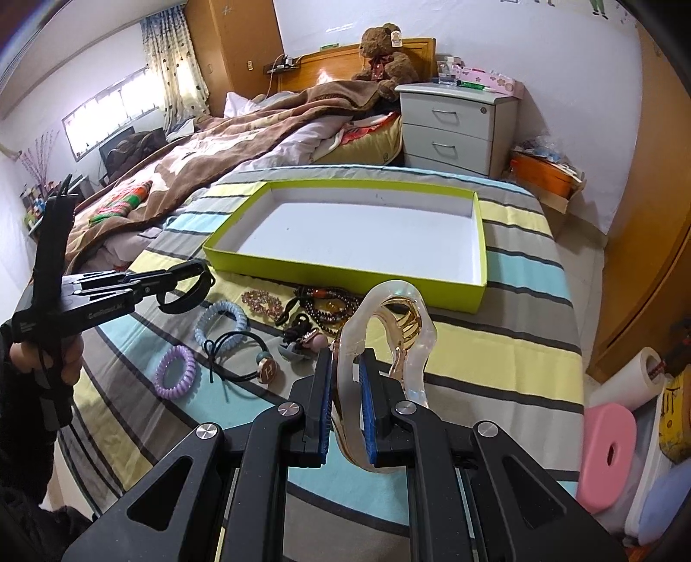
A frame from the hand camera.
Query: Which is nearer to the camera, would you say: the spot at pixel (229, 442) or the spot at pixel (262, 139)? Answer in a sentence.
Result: The spot at pixel (229, 442) is in front.
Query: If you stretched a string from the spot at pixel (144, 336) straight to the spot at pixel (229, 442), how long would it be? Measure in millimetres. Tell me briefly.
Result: Estimated: 253mm.
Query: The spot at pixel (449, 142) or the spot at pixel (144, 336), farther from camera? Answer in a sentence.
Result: The spot at pixel (449, 142) is the more distant one.
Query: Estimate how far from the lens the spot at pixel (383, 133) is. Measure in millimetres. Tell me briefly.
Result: Approximately 934mm.
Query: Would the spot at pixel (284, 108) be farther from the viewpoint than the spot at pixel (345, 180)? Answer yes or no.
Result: Yes
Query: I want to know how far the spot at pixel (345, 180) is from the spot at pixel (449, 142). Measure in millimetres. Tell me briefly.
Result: Somewhere around 782mm.
